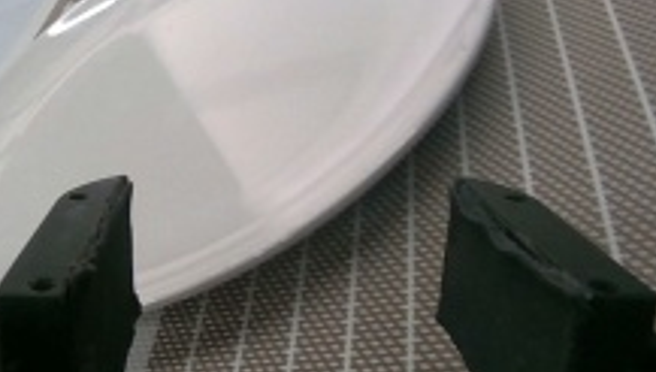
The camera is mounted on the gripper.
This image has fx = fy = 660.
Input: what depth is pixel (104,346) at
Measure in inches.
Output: 3.2 in
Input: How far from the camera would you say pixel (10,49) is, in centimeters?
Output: 33.0 cm
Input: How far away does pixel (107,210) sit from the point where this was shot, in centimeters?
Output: 9.0 cm
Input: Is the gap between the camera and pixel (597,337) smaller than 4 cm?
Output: no
